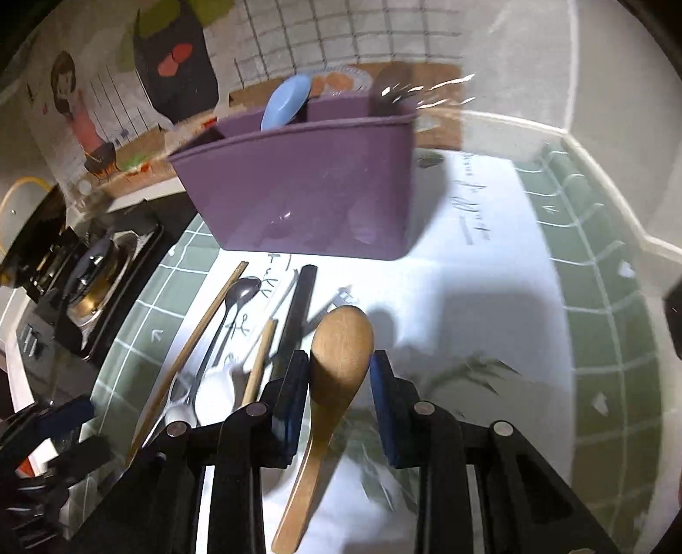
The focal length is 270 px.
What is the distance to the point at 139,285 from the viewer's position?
23.8 cm

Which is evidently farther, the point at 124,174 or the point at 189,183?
the point at 124,174

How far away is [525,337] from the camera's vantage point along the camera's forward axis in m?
0.141

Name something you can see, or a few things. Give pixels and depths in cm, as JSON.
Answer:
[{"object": "dark metal spoon", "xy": [240, 299], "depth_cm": 20.3}, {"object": "black flat-handled utensil", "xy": [299, 308], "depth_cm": 18.6}, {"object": "white ceramic spoon", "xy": [216, 386], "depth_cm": 15.9}, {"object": "light blue plastic spoon", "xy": [286, 101], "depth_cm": 17.7}, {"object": "brown wooden spoon", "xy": [340, 347], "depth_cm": 11.8}]

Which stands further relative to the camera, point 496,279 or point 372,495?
point 496,279

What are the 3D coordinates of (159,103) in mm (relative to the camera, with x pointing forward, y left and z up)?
(311, 313, 308)

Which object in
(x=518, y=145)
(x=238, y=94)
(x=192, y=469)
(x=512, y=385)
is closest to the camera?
(x=192, y=469)

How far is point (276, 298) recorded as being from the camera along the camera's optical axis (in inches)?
7.78

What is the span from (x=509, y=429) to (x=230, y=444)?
8.3cm

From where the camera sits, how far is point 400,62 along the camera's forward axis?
5.56 inches

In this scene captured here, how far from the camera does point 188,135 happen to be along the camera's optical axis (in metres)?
0.366

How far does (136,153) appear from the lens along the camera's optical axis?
406mm

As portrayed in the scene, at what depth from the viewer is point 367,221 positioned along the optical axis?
0.572ft

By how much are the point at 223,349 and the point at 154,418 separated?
84 mm

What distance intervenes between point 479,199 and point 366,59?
0.687 feet

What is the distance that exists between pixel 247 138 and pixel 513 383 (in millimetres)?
217

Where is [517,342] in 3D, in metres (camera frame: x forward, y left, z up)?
(0.141, -0.113, -0.041)

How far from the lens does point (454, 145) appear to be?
28.6 cm
